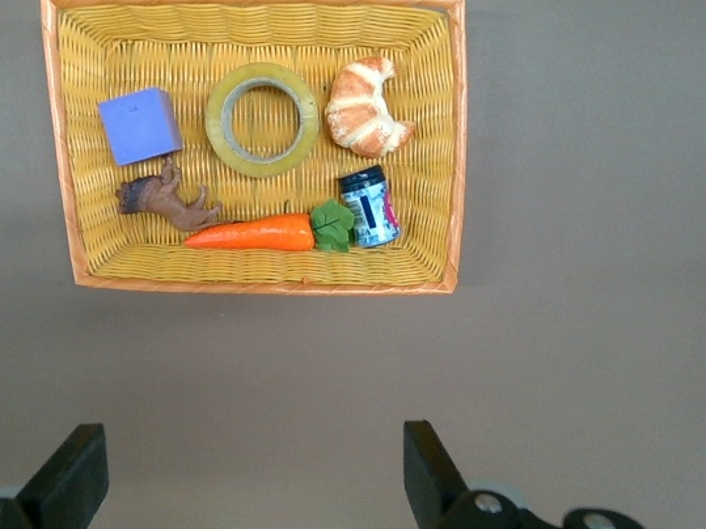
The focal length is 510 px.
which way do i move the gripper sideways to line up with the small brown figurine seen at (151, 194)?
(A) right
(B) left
B
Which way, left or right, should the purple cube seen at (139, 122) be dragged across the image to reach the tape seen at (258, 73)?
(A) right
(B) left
A
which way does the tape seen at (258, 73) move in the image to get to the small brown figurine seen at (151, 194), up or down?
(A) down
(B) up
A
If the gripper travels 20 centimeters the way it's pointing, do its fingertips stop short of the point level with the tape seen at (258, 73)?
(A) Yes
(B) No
A
